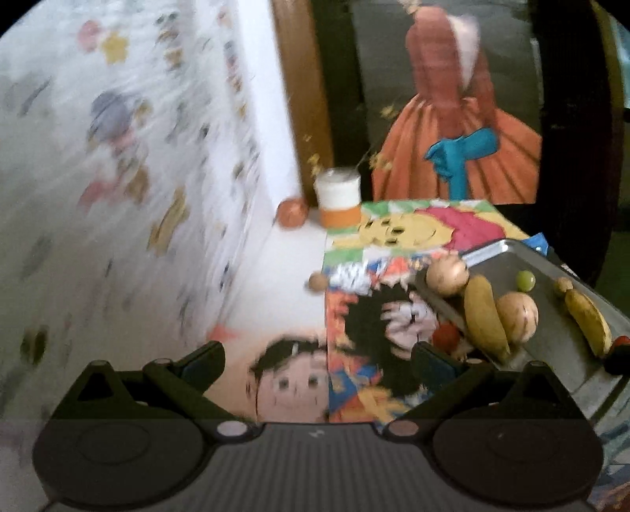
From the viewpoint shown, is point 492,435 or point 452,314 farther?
point 452,314

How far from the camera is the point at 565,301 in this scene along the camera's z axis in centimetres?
26.9

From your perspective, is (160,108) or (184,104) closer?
(160,108)

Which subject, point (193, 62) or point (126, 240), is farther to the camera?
point (193, 62)

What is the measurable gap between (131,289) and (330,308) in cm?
23.6

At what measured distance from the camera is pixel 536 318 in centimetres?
22.9

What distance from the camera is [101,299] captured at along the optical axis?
0.435 ft

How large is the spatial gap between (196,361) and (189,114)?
0.230 metres

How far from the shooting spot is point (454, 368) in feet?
0.317

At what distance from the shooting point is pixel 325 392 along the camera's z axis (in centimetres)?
24.5

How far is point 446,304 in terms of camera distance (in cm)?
30.7

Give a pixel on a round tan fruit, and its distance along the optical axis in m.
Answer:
[517, 317], 0.231 m

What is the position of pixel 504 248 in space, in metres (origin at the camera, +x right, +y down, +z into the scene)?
(0.288, -0.038, 0.382)

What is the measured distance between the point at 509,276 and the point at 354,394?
0.881ft

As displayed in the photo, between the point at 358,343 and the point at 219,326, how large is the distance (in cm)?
15.7

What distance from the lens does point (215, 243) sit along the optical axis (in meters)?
0.313

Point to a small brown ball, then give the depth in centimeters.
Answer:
[317,282], 37.7 centimeters

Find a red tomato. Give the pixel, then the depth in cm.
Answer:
(445, 337), 25.5 cm

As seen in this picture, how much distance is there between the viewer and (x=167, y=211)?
0.669ft

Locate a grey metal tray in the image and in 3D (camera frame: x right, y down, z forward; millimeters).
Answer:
(559, 339), at (264, 73, 230)

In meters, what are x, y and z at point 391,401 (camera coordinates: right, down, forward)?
(0.063, 0.109, 0.225)

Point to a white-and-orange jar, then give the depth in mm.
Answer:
(340,197), 515 mm

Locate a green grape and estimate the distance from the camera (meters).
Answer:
(526,280), 0.298 meters
